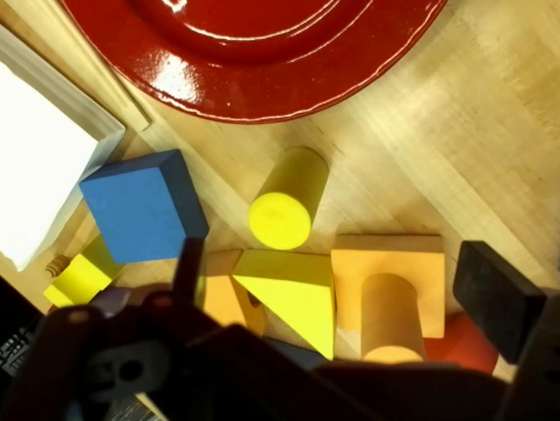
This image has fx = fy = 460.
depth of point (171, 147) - 35 centimeters
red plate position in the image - (254, 49)
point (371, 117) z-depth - 30 centimeters
